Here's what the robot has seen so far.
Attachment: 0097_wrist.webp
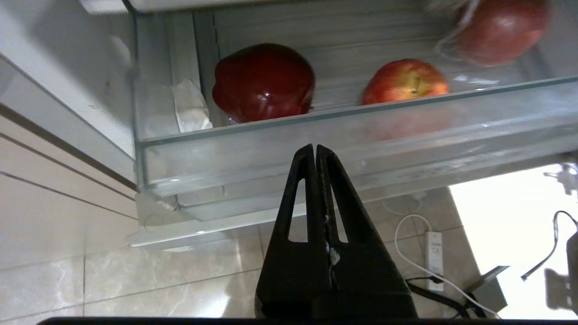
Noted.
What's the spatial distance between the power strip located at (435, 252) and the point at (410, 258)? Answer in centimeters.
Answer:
10.9 centimetres
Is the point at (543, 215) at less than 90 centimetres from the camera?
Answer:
No
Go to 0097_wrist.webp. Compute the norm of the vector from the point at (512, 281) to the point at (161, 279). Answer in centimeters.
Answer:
130.7 centimetres
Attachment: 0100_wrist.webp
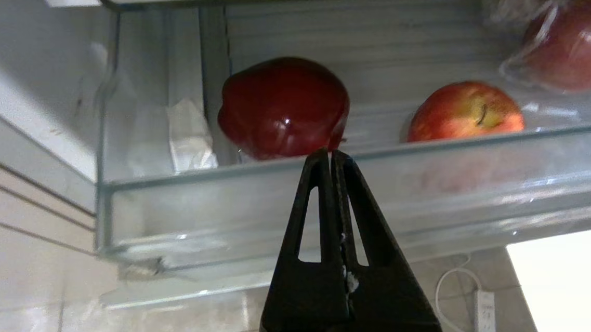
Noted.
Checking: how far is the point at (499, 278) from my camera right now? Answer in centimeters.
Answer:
110.3 centimetres
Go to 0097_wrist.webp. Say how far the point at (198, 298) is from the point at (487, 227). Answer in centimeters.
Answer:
116.0 centimetres
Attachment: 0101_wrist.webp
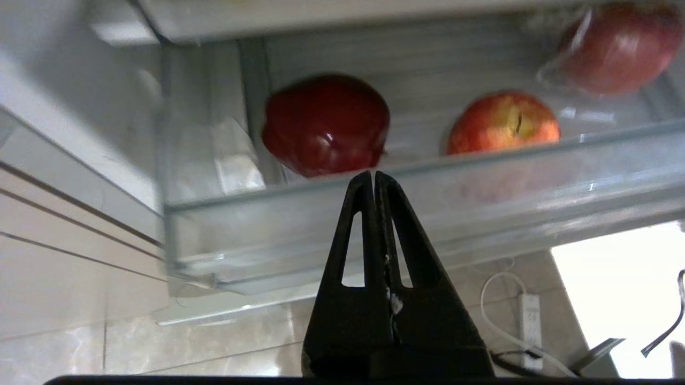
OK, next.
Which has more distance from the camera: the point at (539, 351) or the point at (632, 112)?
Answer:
The point at (539, 351)
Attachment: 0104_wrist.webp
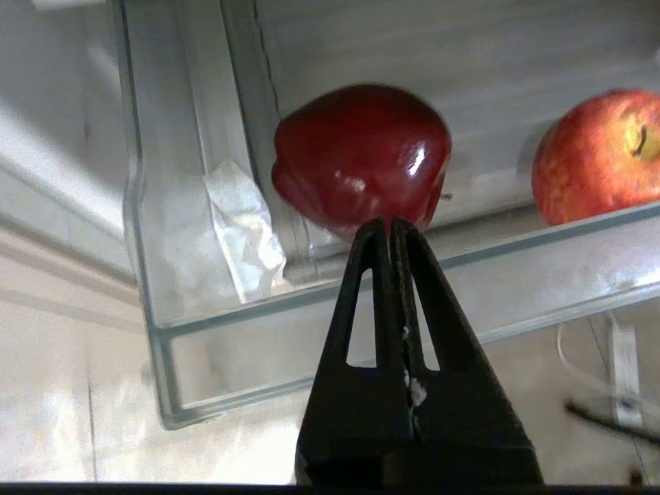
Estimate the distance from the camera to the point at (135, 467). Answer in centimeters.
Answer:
100.0 centimetres
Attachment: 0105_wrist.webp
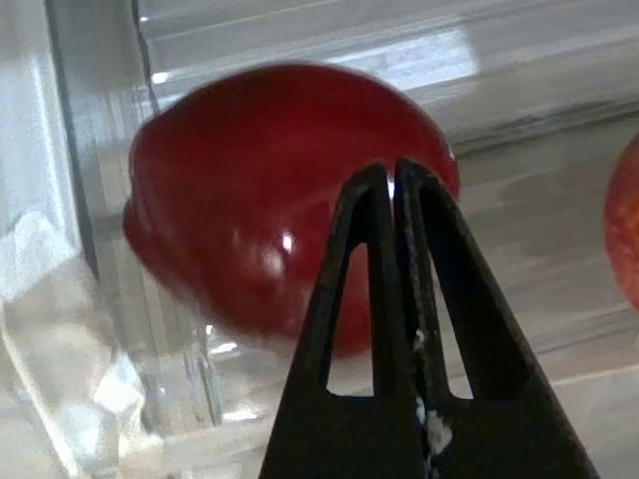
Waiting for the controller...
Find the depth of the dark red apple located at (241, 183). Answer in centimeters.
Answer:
16.2 centimetres
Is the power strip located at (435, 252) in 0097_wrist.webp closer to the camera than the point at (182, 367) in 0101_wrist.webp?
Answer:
No
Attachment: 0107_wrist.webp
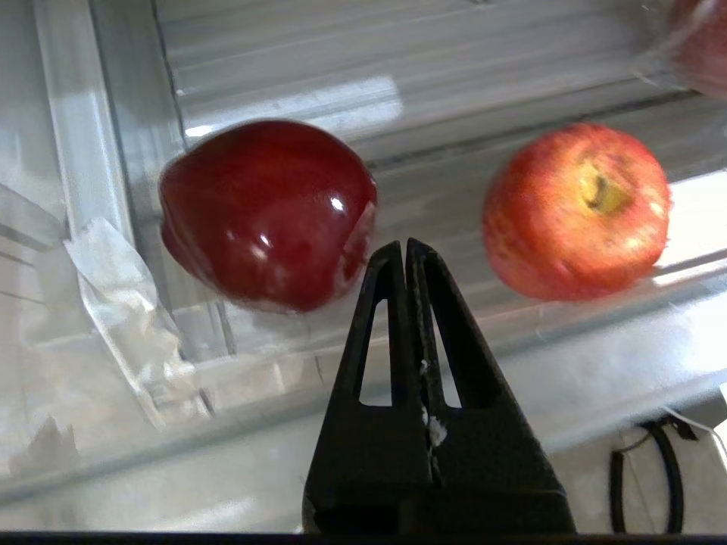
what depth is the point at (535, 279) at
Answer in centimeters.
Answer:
19.8 centimetres
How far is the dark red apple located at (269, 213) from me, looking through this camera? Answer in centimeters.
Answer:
17.7 centimetres
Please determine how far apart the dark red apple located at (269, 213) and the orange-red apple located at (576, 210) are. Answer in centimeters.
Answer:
11.4 centimetres
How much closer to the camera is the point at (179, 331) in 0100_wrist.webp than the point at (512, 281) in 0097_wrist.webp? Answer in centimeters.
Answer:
15.4 centimetres
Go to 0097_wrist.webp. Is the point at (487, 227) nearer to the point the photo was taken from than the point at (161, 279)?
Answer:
No
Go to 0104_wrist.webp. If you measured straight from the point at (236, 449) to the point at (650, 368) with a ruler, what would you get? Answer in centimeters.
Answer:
99.9 centimetres
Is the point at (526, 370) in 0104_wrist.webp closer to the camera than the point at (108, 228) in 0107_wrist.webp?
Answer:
No
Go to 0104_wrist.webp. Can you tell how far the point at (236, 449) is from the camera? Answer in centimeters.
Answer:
101.8 centimetres
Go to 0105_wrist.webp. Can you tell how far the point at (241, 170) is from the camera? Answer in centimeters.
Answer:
16.3 centimetres
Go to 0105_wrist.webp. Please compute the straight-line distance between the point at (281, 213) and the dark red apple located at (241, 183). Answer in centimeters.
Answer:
1.2 centimetres
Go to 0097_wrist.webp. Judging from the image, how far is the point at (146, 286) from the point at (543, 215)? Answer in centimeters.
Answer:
159.7 centimetres
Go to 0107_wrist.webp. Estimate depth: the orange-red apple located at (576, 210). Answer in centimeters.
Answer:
18.7 centimetres
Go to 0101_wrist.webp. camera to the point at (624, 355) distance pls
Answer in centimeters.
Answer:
106.1 centimetres
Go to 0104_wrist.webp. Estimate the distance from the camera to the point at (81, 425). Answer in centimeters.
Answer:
102.4 centimetres
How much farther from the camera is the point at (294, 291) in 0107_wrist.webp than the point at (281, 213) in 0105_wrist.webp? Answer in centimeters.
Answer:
2.7 centimetres
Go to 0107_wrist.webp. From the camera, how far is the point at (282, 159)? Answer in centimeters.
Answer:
18.1 centimetres
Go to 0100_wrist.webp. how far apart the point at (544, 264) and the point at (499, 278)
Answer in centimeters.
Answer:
18.2 centimetres
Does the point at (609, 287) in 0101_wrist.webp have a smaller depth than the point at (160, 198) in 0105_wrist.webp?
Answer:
No
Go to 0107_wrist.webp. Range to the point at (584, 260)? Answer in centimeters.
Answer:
18.5 centimetres
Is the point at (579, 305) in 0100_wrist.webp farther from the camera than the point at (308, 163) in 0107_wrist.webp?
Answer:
Yes
